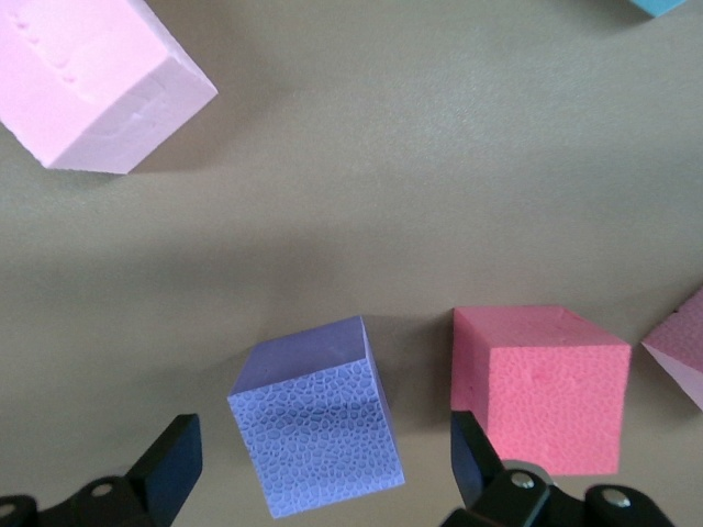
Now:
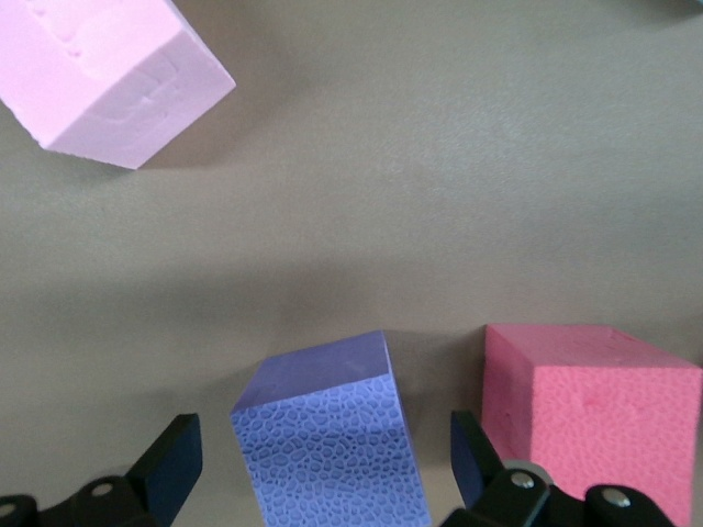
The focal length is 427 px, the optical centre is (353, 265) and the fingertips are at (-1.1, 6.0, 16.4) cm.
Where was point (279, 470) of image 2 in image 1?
[273, 443]
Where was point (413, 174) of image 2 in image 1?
[386, 173]
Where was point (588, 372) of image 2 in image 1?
[535, 351]
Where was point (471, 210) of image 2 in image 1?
[439, 205]
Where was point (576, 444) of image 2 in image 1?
[525, 411]
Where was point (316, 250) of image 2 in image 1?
[299, 245]
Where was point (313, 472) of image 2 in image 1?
[302, 443]
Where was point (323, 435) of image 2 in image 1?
[310, 412]
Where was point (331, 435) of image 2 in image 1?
[317, 412]
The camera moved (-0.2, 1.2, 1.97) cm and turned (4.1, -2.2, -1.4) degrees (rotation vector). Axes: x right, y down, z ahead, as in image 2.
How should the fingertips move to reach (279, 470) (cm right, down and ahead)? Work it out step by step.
In image 1: (273, 443)
Lens distortion: small
With the camera's turn undone = (273, 443) rotated by (-4.1, 2.2, 1.4) degrees = (283, 477)
Disparity in y = 477 - 470 = 7 px, too small to triangulate
Estimated depth ≈ 15.1 cm
Right of the camera = (x - centre x) · depth / focal length = (279 - 353) · 15.1 / 427 = -2.6 cm
Down from the camera = (y - centre y) · depth / focal length = (470 - 265) · 15.1 / 427 = 7.2 cm
From the fingertips = (right, down, depth) - fingertips = (-2.6, 7.2, 15.1) - (-1.1, 6.0, 16.4) = (-1.5, 1.2, -1.3) cm
Between the fingers? maybe
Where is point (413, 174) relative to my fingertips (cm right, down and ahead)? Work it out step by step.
In image 1: (386, 173)
Lens distortion: small
With the camera's turn undone = (386, 173) rotated by (-4.1, 2.2, 1.4) degrees = (404, 205)
Disparity in y = 205 - 174 = 31 px
Pixels from centre = 205 - 265 = -60 px
Depth = (focal length · move down - pixels from centre · move ahead) / disparity = (427 · 1.2 - (-60) · 1.97) / 31 = (512.4 - (-118.2)) / 31 = 630.6 / 31 = 20.3 cm
Right of the camera = (x - centre x) · depth / focal length = (413 - 353) · 20.3 / 427 = 2.9 cm
Down from the camera = (y - centre y) · depth / focal length = (174 - 265) · 20.3 / 427 = -4.3 cm
From the fingertips = (right, down, depth) - fingertips = (2.9, -4.3, 20.3) - (-1.1, 6.0, 16.4) = (4.0, -10.3, 3.9) cm
Between the fingers? no
